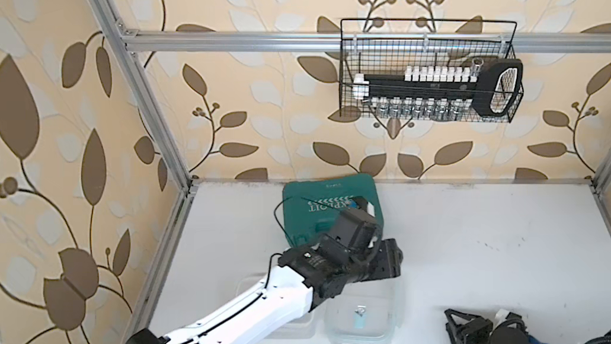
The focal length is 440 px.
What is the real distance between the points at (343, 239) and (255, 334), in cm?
18.4
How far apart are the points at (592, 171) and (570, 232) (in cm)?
22.9
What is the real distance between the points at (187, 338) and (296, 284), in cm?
14.4
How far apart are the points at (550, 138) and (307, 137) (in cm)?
64.0
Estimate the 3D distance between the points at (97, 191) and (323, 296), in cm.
61.5
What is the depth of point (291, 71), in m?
1.01
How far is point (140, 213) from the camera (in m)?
1.05
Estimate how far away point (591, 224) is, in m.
1.14
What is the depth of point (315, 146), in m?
1.18
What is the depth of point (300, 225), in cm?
108.3
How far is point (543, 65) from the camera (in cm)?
99.1
